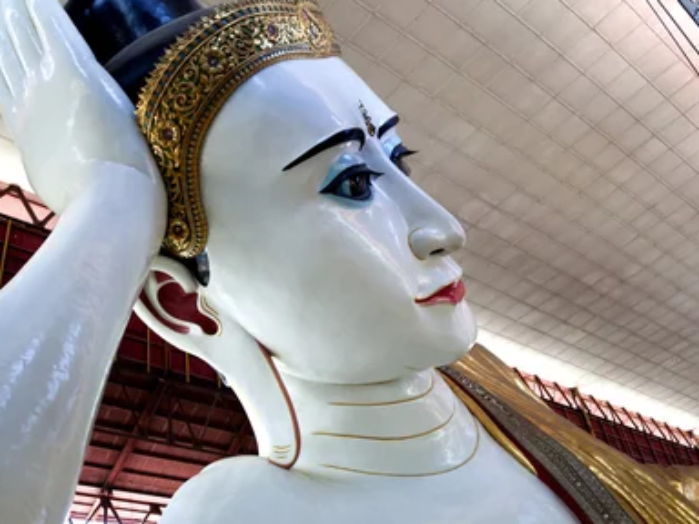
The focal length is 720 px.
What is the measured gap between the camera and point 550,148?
27.8ft

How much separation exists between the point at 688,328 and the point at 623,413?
2.81 metres

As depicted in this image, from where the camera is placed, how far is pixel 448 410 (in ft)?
5.20

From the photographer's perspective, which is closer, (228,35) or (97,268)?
(97,268)

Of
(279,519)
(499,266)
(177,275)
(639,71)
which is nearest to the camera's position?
(279,519)

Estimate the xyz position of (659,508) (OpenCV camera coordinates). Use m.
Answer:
(0.69, 0.55, 1.57)

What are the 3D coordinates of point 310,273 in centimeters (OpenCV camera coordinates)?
(-7, 2, 134)

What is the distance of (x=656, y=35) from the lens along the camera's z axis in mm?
7559

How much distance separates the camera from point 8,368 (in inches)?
32.7

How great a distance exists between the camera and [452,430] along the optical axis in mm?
1556

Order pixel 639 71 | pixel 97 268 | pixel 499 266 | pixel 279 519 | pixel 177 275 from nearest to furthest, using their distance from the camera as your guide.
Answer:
pixel 97 268, pixel 279 519, pixel 177 275, pixel 639 71, pixel 499 266

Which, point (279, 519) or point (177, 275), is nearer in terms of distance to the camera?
point (279, 519)

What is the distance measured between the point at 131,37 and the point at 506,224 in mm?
8063

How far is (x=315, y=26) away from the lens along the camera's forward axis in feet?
5.37

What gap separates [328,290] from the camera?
4.43 ft

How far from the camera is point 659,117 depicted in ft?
27.6

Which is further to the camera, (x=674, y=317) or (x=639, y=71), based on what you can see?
(x=674, y=317)

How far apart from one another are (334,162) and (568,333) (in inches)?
422

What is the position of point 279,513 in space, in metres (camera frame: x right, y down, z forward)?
(-0.13, 0.45, 1.27)

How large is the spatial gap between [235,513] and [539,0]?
22.2 feet

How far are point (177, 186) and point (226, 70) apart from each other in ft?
0.82

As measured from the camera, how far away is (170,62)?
1389 mm

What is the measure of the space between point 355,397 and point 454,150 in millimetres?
6955
